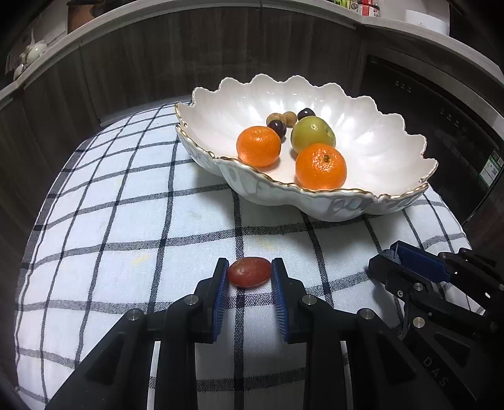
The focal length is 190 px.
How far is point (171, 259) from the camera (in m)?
0.134
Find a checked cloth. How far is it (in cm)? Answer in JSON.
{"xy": [126, 221], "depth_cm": 15.3}
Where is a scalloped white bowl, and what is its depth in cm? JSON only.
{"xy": [403, 202], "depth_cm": 10.0}
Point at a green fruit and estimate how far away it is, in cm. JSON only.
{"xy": [312, 134], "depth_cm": 16.8}
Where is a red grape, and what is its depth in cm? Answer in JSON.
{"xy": [249, 272], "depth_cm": 11.3}
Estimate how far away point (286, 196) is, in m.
0.109
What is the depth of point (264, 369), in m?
0.087
